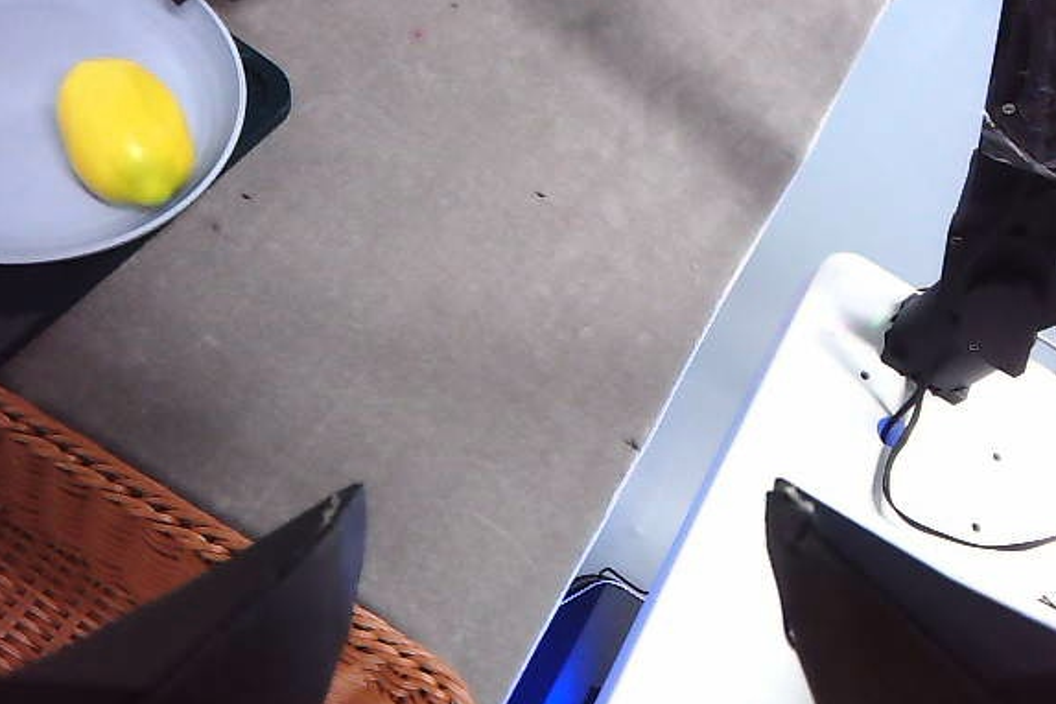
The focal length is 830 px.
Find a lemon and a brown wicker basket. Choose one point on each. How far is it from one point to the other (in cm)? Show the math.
Lemon: pixel (122, 122), depth ≈ 39.6 cm
Brown wicker basket: pixel (78, 540), depth ≈ 35.0 cm
Difference in the image plane ≈ 18.6 cm
Depth difference = 39.6 - 35.0 = 4.6 cm
Total distance = √(difference in the image plane² + depth difference²) = √(18.6² + 4.6²) = 19.2 cm
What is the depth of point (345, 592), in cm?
11.9
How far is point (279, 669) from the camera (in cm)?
9.9
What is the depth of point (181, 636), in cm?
8.4
